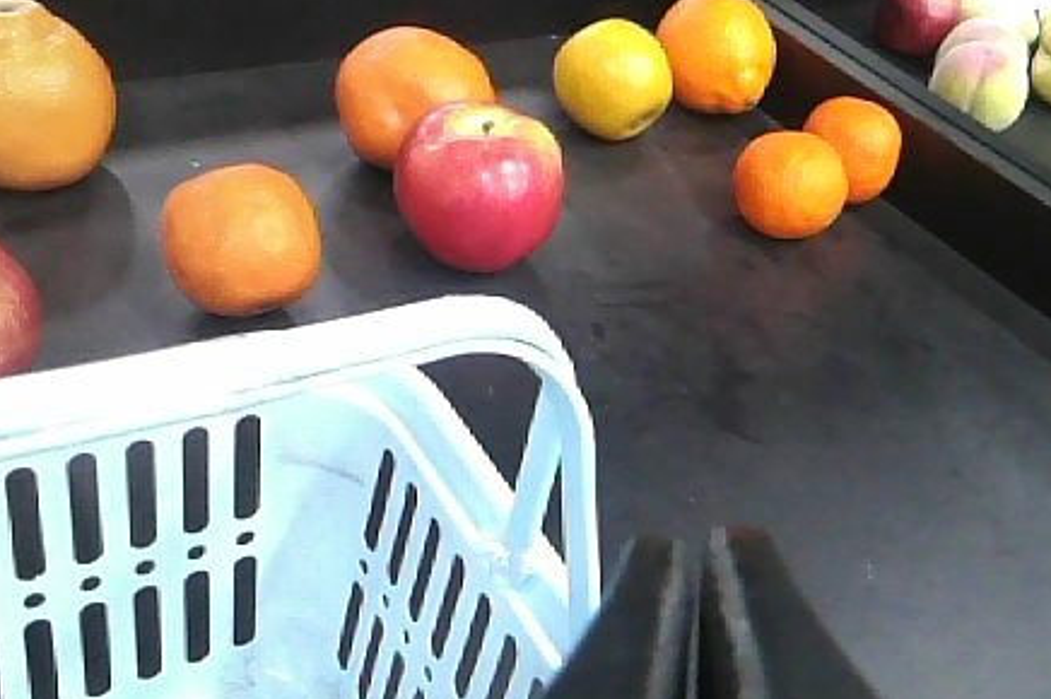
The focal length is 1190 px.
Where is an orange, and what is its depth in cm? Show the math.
Pixel: (239, 239)
Edges: (239, 165), (239, 314)
Size in pixels = 314 − 165 = 149 px
Actual size ≈ 7.4 cm
Depth = focal length × actual size ÷ size in pixels = 1190 × 7.4 ÷ 149 = 59.1 cm
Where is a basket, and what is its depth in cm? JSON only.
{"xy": [256, 584], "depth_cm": 43.6}
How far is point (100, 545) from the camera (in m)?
0.39
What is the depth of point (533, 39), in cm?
95.9
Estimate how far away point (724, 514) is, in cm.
59.1
